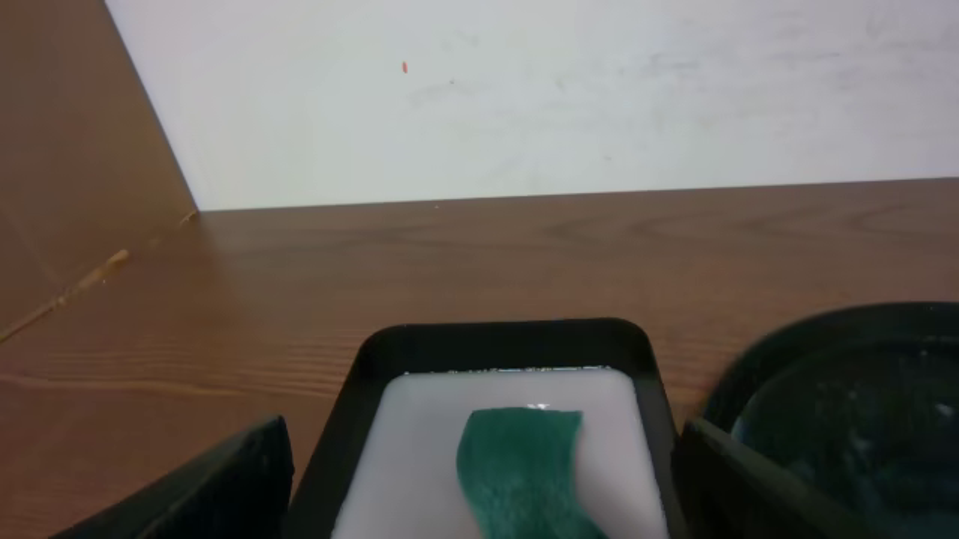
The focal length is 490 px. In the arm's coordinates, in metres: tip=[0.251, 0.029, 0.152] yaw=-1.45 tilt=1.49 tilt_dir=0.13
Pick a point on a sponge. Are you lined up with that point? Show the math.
Sponge: at (522, 467)
Spot straight below the gripper: below the image
Gap right in the image ~ 0.006 m
Gap up in the image ~ 0.095 m
Image right, in the arm's axes = (cos(yaw), sin(yaw)) = (cos(-1.45), sin(-1.45)) = (0.121, -0.993)
Image up, in the arm's axes = (-sin(yaw), cos(yaw)) = (0.993, 0.121)
Move = gap right * image right + gap up * image up = 0.006 * (0.121, -0.993) + 0.095 * (0.993, 0.121) = (0.095, 0.006) m
New position = tip + move = (0.251, 0.029) + (0.095, 0.006) = (0.346, 0.035) m
Distance to move = sqrt(0.095**2 + 0.006**2) = 0.095 m
Lined up (within 0.02 m)? 0.095 >= 0.02, so no
